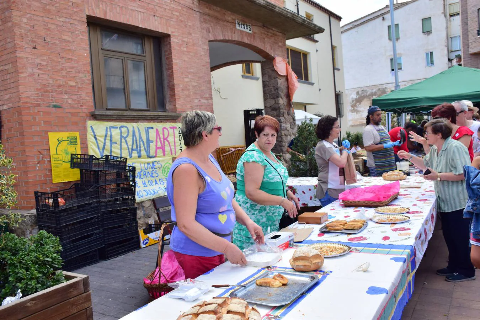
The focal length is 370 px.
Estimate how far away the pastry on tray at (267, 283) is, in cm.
205.5
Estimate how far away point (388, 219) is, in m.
3.451
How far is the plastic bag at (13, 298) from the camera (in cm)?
283.4
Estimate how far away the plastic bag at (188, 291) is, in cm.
202.7
